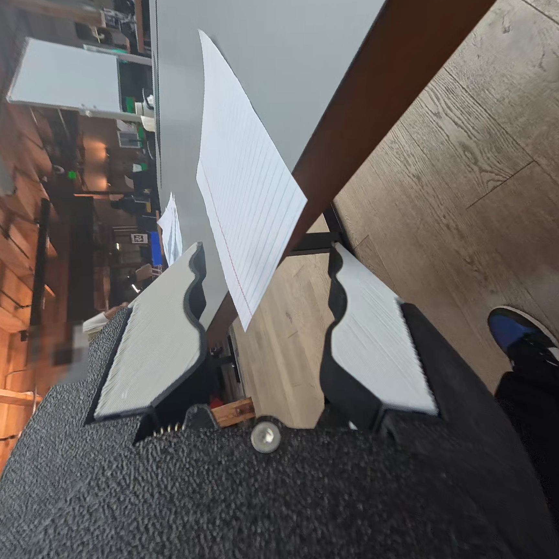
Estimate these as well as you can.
(1) Out of the spot at pixel (416, 385) and the spot at pixel (423, 206), which is closer in?
Solution: The spot at pixel (416, 385)
(2) camera to the spot at pixel (371, 225) distance pls
No need to be exact. Say it as you would aloud.
Solution: Forty-one inches
(3) Depth to the spot at pixel (415, 64), please. No need to be exact. Say it as you would aloud.
Solution: Three inches
(4) Note to self: check how much farther the spot at pixel (93, 145) is from the camera than the spot at pixel (353, 15). No need to be exact. Say it as you would aloud.
Solution: One hundred eighty-three inches
(5) What distance separates the spot at pixel (5, 192) from the camera? No need to be exact. Say it as you would aloud.
Solution: One hundred thirty-five inches
(6) What is the distance between the spot at pixel (93, 145) and the spot at pixel (371, 225), measured point to point? No need to be exact. Say it as you would aloud.
Solution: Two hundred thirty-one inches
